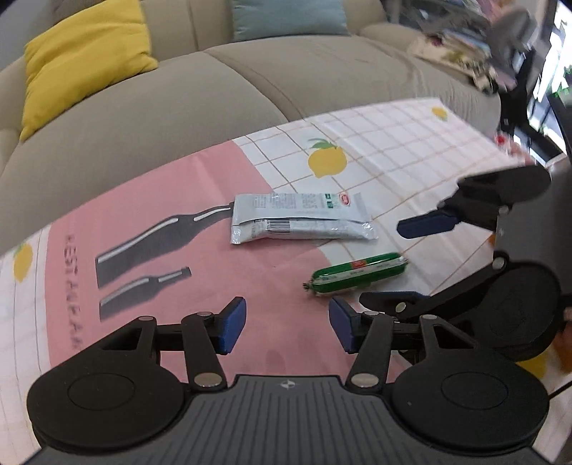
> Going by depth from the camera, is the surface at 315,80 the nearer one relative to the surface at 514,195? Yes or no?
No.
> Depth comparison between the surface at 388,344 and the surface at 357,264: which is farther?
The surface at 357,264.
> Guess how far the surface at 333,80 is from the lens.
48.6 centimetres.
